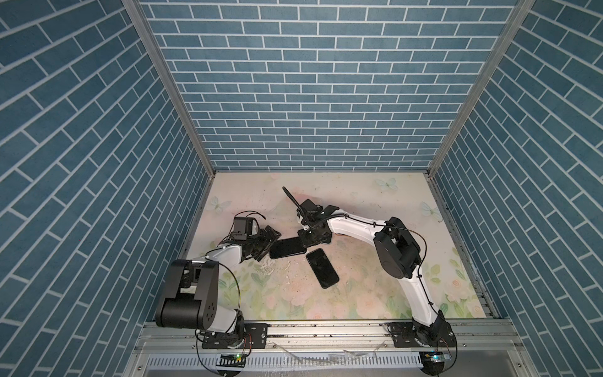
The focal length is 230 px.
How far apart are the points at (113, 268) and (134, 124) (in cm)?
43.8
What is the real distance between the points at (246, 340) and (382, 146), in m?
0.988
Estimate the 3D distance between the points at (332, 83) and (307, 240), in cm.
61.4
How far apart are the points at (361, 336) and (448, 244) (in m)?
0.538
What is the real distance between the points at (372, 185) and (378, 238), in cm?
67.0
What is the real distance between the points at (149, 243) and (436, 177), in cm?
134.4
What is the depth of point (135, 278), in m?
0.736
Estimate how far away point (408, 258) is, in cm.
56.6
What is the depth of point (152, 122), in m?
0.818
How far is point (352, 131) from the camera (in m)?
1.079
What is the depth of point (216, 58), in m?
0.844
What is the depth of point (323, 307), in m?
0.813
